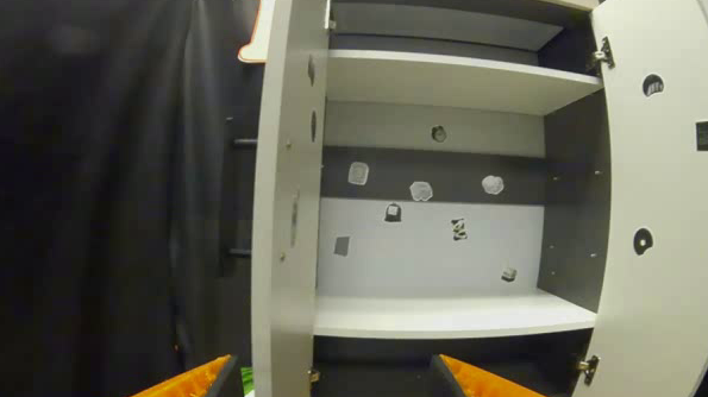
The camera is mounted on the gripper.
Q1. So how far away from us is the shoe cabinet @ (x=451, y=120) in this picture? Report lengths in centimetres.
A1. 32.7

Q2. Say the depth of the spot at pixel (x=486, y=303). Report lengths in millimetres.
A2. 272

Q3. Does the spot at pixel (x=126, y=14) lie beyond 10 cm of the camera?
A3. Yes.

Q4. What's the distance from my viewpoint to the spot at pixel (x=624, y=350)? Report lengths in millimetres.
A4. 167

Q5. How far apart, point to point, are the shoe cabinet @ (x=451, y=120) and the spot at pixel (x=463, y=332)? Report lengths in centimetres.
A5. 20.8

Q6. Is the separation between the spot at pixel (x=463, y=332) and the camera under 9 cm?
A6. No.

